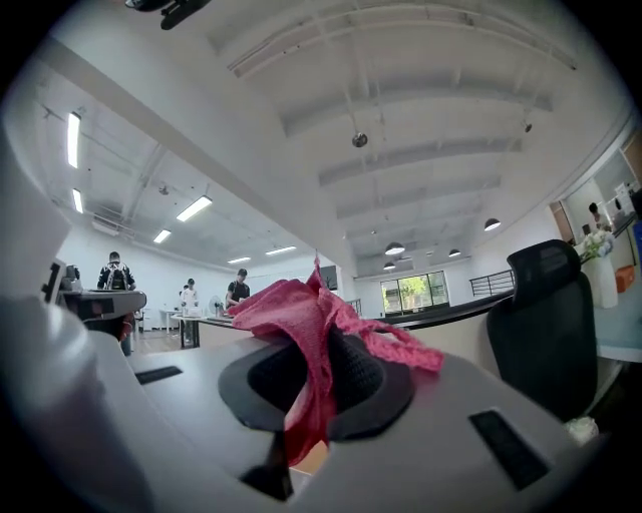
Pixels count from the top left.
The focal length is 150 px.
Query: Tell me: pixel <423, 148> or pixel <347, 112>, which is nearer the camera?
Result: pixel <347, 112>
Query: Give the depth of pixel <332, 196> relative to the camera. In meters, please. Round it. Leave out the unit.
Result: 3.7
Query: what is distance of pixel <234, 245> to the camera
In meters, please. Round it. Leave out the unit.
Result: 5.3
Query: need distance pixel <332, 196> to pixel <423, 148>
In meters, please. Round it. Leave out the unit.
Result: 2.4
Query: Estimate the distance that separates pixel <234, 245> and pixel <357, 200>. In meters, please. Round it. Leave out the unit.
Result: 4.7
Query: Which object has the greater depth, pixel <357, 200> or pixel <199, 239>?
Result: pixel <199, 239>
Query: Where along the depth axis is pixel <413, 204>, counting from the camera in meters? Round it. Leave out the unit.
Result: 3.9
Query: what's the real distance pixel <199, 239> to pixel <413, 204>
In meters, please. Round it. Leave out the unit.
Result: 7.1
